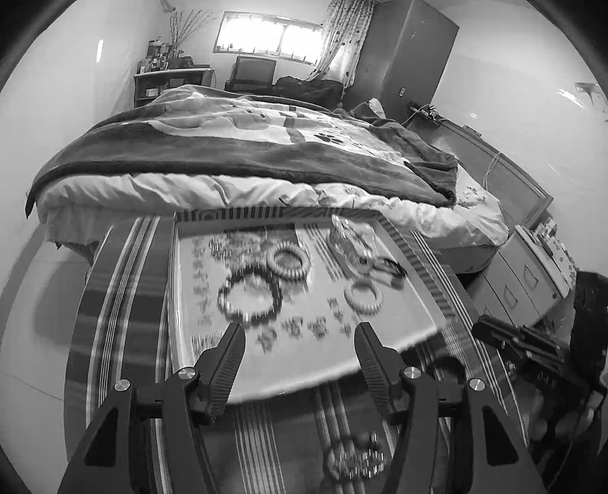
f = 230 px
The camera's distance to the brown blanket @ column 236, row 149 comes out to 60 centimetres.
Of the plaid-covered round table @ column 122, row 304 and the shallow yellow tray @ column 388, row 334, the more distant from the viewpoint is the shallow yellow tray.
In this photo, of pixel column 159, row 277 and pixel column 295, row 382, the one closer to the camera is pixel column 295, row 382.
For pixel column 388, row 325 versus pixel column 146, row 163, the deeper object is pixel column 146, row 163.
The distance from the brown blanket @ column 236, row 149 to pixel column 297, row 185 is 24 centimetres.
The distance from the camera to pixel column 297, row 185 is 54 centimetres.
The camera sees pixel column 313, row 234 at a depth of 34 centimetres.
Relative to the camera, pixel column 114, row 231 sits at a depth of 25 centimetres.
